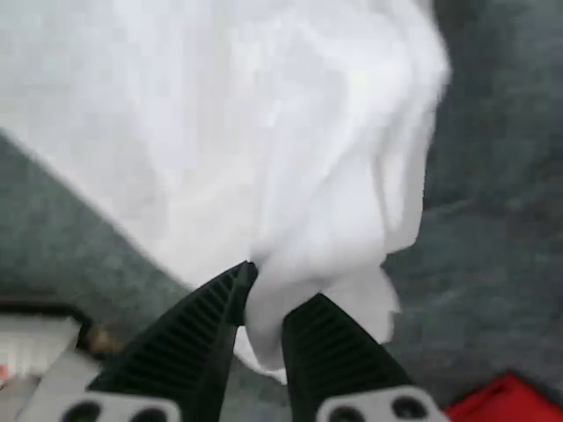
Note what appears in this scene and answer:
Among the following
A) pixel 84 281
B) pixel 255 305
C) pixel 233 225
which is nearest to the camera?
pixel 255 305

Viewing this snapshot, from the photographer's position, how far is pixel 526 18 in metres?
0.131

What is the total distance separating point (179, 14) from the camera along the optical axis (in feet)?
0.470

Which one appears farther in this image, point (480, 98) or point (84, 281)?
point (84, 281)

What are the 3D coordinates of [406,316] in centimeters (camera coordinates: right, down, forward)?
(6.0, 5.5, 20.6)

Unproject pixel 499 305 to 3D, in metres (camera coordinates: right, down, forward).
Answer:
(0.102, 0.046, 0.194)

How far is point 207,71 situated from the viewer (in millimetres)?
154

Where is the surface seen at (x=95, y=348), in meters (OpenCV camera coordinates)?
(-0.126, 0.089, 0.258)

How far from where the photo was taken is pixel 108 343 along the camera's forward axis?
0.253 m

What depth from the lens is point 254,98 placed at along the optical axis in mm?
157

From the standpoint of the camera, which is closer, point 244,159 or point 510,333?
point 244,159

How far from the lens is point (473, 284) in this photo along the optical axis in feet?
0.622

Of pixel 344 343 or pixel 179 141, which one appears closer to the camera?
pixel 344 343

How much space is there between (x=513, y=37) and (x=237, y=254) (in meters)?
0.146

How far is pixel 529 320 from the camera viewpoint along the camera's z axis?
19.7cm

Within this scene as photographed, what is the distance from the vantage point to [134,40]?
0.150 metres

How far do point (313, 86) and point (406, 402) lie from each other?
0.363 ft

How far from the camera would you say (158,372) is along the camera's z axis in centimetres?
8.3

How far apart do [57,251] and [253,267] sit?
0.137 meters

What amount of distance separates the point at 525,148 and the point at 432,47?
0.055m

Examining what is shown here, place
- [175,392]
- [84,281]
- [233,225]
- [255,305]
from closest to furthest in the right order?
[175,392] → [255,305] → [233,225] → [84,281]

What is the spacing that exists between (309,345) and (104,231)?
0.148 metres

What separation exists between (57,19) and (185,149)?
6.6cm
